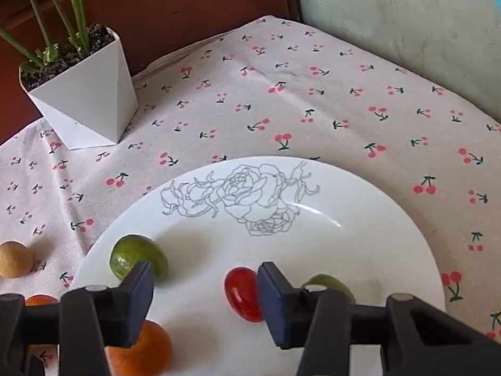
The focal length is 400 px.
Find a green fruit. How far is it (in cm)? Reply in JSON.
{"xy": [135, 248], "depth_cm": 21.0}
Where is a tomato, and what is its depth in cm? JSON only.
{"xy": [242, 289], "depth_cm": 18.7}
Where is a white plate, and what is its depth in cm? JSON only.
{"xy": [310, 217], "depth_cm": 22.3}
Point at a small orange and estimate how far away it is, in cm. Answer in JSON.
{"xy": [147, 359], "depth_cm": 17.0}
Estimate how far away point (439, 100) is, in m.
0.256
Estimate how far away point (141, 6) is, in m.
0.370
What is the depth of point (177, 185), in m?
0.258
